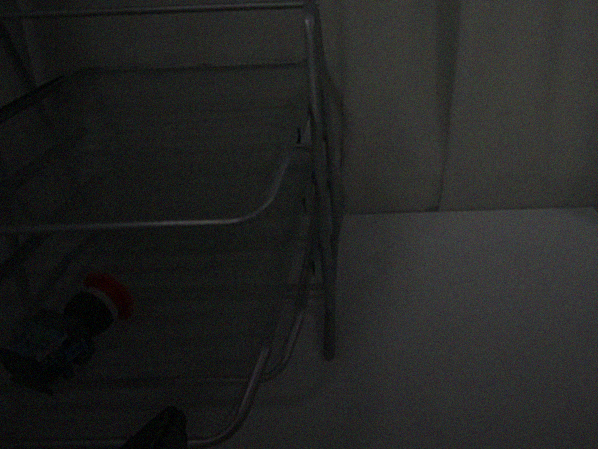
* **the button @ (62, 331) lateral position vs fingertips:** Left by 19.0 centimetres.
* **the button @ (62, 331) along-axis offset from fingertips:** 22.5 centimetres.
